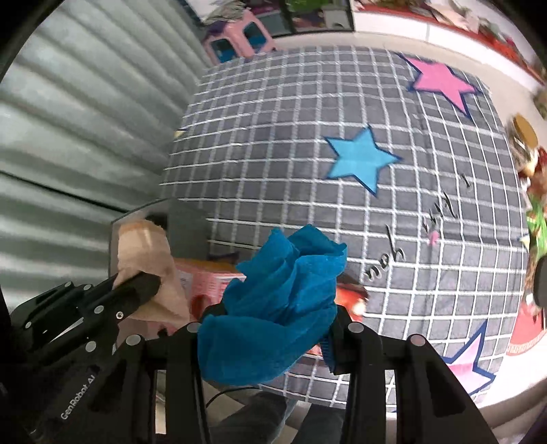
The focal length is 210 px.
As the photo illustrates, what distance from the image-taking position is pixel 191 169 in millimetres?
419

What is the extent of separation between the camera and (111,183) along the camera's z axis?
706mm

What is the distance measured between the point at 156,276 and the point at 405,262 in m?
0.307

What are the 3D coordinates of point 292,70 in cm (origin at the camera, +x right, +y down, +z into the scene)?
(3.8, -38.0, 38.5)

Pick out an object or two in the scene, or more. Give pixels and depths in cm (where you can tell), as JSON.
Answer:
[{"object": "curtain", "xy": [85, 120]}, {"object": "bunched blue cloth", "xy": [277, 301], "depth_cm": 9.0}]

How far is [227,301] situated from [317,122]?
14.20 inches

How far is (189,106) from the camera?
47.0 cm

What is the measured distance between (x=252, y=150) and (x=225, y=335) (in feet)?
1.197

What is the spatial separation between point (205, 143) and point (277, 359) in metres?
0.455

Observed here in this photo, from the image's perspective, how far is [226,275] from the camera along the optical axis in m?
0.221

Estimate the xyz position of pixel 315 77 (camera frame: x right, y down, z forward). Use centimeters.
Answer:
(8.8, -34.0, 36.4)

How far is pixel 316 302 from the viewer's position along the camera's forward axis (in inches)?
3.63

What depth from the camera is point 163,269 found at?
12.1 cm

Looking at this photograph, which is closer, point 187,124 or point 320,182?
point 320,182

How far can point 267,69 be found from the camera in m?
0.409

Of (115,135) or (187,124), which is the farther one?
(115,135)

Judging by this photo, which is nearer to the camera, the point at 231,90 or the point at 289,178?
the point at 289,178

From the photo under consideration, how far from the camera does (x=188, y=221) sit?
12.81 inches
